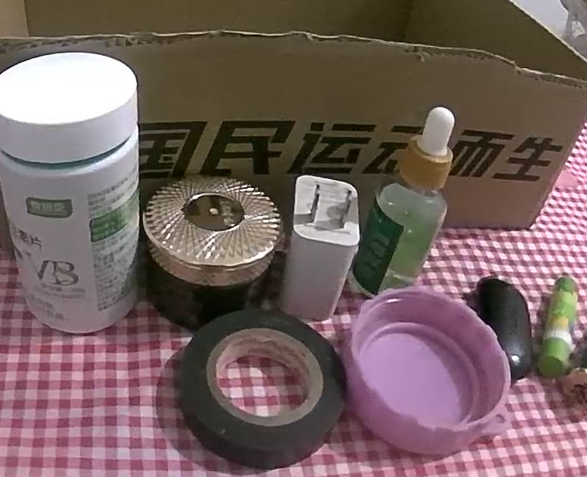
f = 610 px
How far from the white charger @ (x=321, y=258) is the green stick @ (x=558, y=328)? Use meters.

Around 0.143 m, point to point.

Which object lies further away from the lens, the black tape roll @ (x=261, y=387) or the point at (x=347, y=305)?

The point at (x=347, y=305) is further.

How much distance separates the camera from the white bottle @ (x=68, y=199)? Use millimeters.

Approximately 192 mm.

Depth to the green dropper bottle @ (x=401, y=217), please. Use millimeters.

It's roughly 267 mm from the lens.

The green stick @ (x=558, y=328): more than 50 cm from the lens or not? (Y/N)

N

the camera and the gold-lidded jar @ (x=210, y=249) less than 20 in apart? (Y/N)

Y

